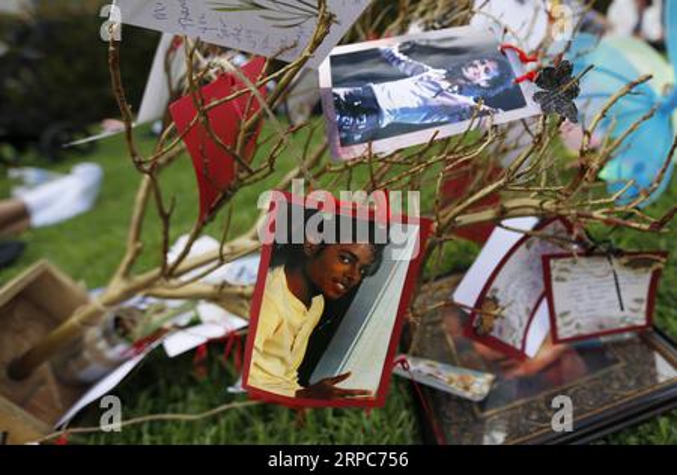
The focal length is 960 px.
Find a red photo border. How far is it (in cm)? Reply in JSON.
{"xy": [396, 326], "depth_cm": 73.1}
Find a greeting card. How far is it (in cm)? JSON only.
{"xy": [601, 293], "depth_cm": 90.0}
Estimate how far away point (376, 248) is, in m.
0.71
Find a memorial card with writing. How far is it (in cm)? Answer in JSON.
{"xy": [512, 286], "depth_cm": 88.8}
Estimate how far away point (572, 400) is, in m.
0.88
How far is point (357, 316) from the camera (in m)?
0.73
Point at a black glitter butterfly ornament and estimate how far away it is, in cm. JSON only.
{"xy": [558, 90], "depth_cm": 70.8}
